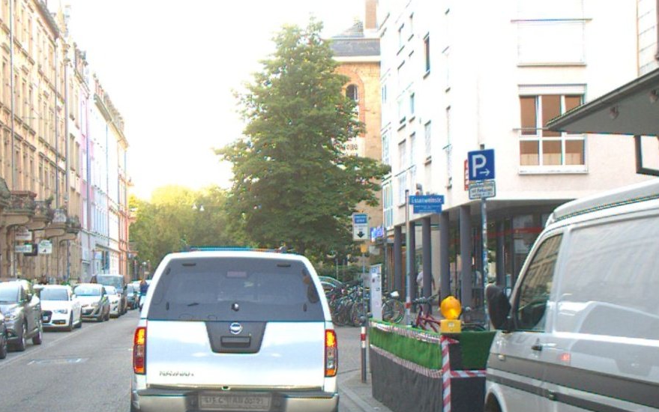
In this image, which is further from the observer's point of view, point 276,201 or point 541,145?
point 276,201

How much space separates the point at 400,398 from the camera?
568 inches

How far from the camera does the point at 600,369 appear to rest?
6.32m

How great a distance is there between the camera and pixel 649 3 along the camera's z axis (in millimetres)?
19440

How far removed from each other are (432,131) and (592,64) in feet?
24.3

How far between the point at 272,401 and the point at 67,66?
7062cm

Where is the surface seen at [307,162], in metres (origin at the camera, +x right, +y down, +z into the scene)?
(-0.96, -1.81, 52.90)

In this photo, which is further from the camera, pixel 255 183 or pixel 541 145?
pixel 255 183

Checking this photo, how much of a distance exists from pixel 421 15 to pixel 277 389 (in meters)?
32.9

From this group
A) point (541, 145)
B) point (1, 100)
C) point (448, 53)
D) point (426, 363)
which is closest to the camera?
point (426, 363)

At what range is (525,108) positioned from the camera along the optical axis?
38.6 metres

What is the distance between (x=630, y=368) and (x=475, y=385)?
5.57m

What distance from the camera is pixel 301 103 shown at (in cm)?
5402

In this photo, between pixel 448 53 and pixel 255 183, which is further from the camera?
pixel 255 183

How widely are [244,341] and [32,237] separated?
47225 millimetres

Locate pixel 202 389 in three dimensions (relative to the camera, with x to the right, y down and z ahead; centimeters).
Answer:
(-104, 144, 981)

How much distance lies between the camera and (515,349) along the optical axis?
27.5 feet

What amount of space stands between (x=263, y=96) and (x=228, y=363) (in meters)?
44.7

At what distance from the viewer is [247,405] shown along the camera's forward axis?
9.81 m

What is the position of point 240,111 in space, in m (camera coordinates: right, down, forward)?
(-4.07, -4.08, 55.34)

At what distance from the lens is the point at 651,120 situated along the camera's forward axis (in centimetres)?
1813

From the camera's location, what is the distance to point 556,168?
33.2 metres

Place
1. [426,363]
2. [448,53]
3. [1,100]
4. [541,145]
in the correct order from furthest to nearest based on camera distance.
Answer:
1. [1,100]
2. [541,145]
3. [448,53]
4. [426,363]
